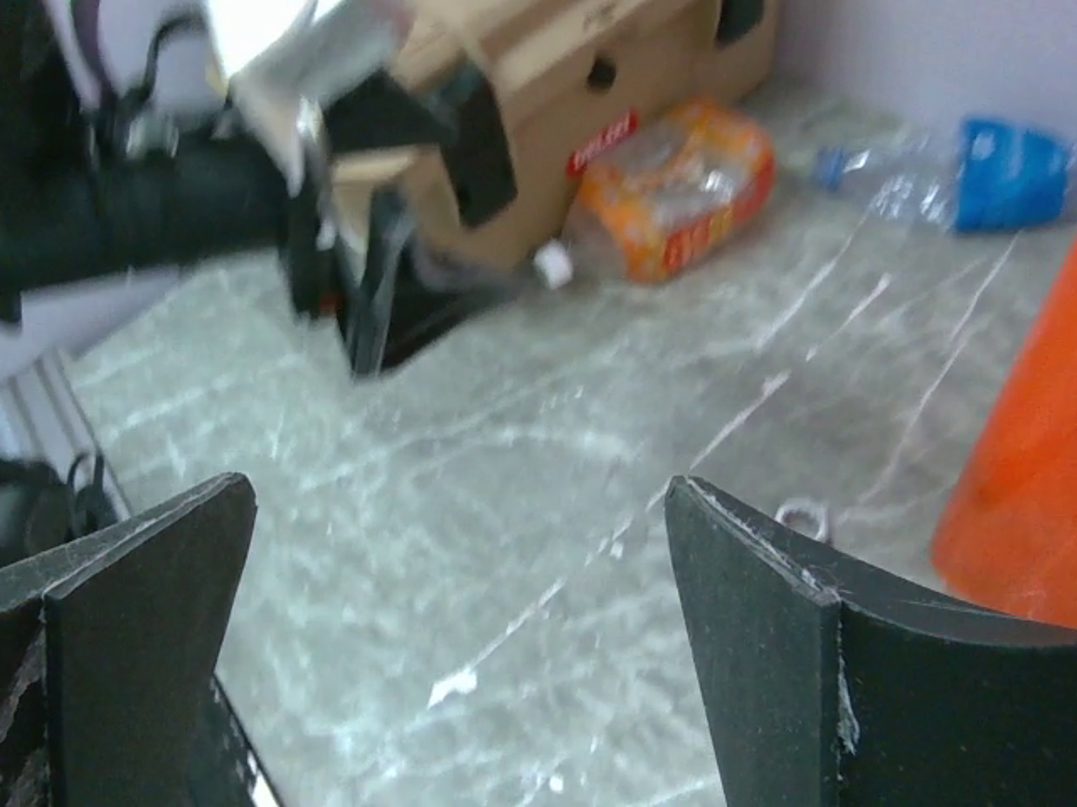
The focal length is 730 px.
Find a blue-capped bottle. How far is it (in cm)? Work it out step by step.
Location: (1002, 177)
Opposite edges: (964, 123), (964, 231)
Span in the image = 231 - 123 = 108 px
Actual span ~ 8.3 cm
Depth = focal length * actual span / span in the image = 730 * 8.3 / 108 = 56.1 cm
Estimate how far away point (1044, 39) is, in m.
0.51
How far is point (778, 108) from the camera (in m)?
0.67
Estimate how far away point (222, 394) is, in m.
0.64
